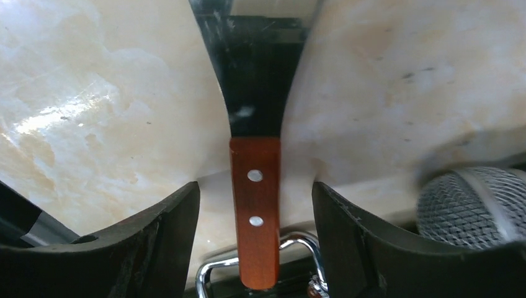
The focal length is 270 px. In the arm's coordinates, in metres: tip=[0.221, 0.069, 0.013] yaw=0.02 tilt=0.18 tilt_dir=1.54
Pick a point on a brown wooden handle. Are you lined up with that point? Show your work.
Brown wooden handle: at (254, 151)
Spot straight below the gripper: (256, 187)
Gap right in the picture ≈ 0.000 m
Gap up in the picture ≈ 0.034 m
Picture right, in the arm's axes = (cos(yaw), sin(yaw)) = (cos(0.02), sin(0.02)) = (1.000, 0.020)
Picture up, in the arm's axes = (-sin(yaw), cos(yaw)) = (-0.020, 1.000)
Move = gap right · picture right + gap up · picture up = 0.000 · (1.000, 0.020) + 0.034 · (-0.020, 1.000) = (-0.001, 0.034) m
New position = tip + move = (0.221, 0.069) + (-0.001, 0.034) = (0.220, 0.103) m
Distance to move = √((-0.001)² + 0.034²) = 0.034 m
Lined up (within 0.02 m)? 0.034 ≥ 0.02, so no
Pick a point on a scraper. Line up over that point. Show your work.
Scraper: at (254, 30)
Spot straight below the gripper: (256, 187)
Gap right in the picture ≈ 0.000 m
Gap up in the picture ≈ 0.082 m
Picture right, in the arm's axes = (cos(yaw), sin(yaw)) = (cos(0.02), sin(0.02)) = (1.000, 0.020)
Picture up, in the arm's axes = (-sin(yaw), cos(yaw)) = (-0.020, 1.000)
Move = gap right · picture right + gap up · picture up = 0.000 · (1.000, 0.020) + 0.082 · (-0.020, 1.000) = (-0.002, 0.082) m
New position = tip + move = (0.221, 0.069) + (-0.002, 0.082) = (0.219, 0.151) m
Distance to move = √((-0.002)² + 0.082²) = 0.082 m
Already lined up (within 0.02 m)? 0.082 ≥ 0.02, so no
